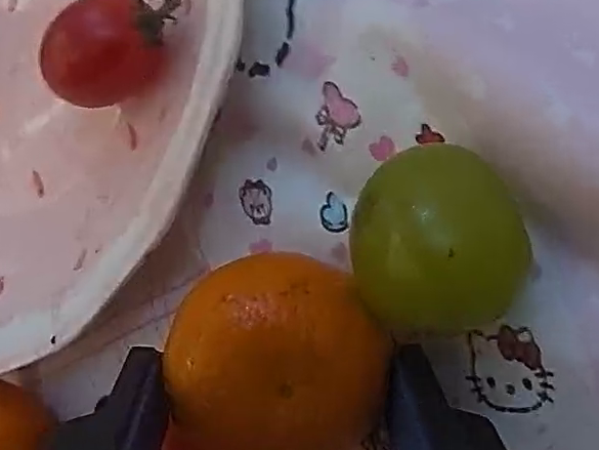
Question: Reading the scene left to right like a line of text, which comes first, the green plum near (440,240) or the orange near (275,352)?
Answer: the orange

Question: In a swap of the green plum and the orange near (275,352), is the green plum's trip across the image toward the right or left?
Answer: left

Question: Which of the green plum or the orange near (275,352) survives longer if the picture is cropped upward from its bottom?
Answer: the green plum

